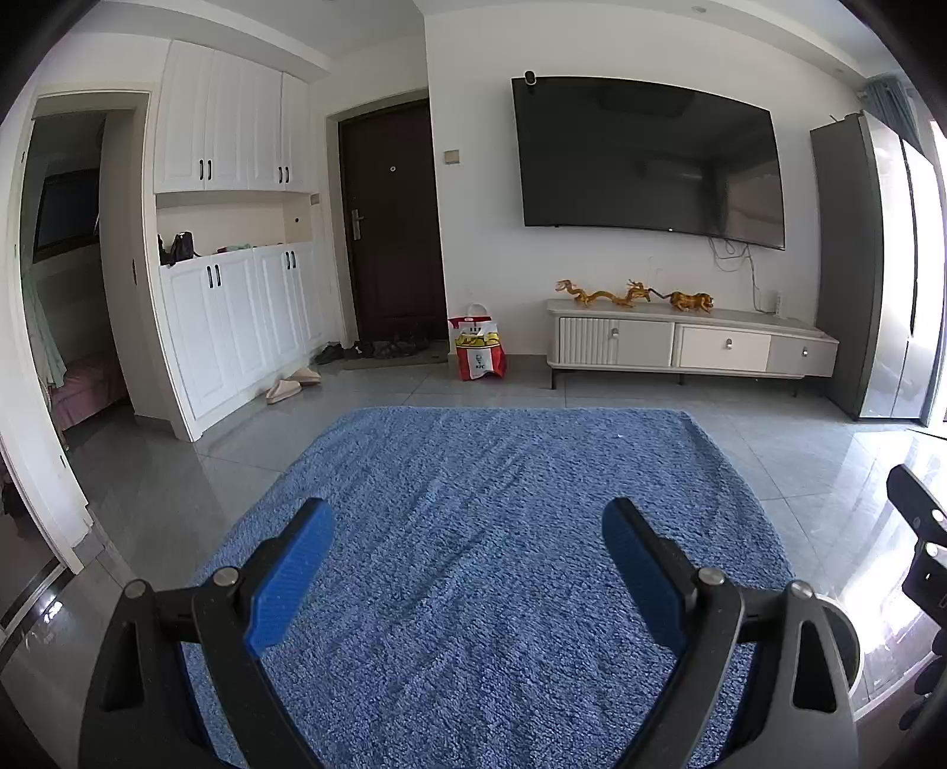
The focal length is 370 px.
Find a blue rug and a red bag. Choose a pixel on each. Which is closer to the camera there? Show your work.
Blue rug: pixel (468, 623), depth ≈ 24.6 cm
Red bag: pixel (478, 345), depth ≈ 188.5 cm
Comparison: 24.6 < 188.5
Closer to the camera: blue rug
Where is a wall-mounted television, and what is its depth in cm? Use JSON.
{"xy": [609, 153], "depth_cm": 145.2}
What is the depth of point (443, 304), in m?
2.66
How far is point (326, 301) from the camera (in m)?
2.67
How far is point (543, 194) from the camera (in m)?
1.62
